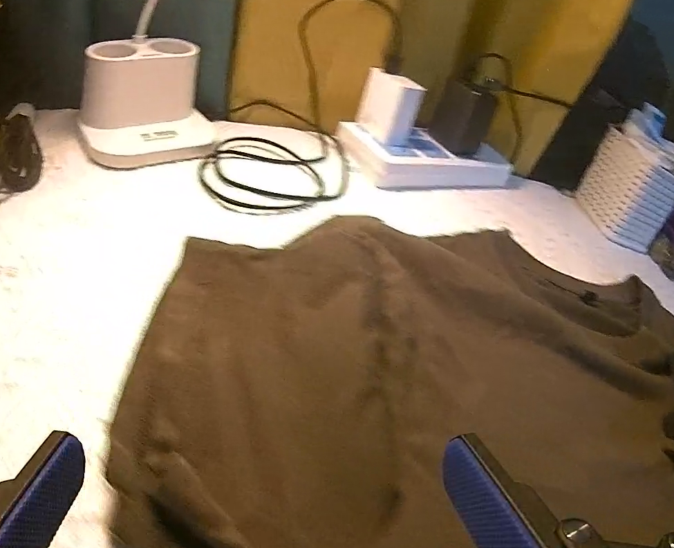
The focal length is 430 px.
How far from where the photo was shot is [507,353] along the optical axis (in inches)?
9.25

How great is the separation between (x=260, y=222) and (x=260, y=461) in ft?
0.513

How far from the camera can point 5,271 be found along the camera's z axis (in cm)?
17.1

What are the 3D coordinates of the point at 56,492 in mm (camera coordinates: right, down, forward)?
(-64, 50, 73)

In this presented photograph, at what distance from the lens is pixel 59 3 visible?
22.8 cm

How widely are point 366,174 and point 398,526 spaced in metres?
0.274

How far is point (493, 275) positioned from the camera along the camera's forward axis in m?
0.262

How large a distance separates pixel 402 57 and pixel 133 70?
0.229 metres

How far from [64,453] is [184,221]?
18.1 cm

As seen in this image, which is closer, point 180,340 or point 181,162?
point 180,340

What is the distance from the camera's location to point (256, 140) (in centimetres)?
33.5

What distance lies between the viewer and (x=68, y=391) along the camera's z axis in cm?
14.2

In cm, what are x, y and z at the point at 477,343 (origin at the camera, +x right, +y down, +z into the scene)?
(8.1, 3.8, 23.1)

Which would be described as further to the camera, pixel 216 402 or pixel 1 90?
pixel 1 90

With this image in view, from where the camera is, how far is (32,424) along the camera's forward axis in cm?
12.6

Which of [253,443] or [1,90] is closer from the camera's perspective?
[253,443]

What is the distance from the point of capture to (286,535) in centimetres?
12.7
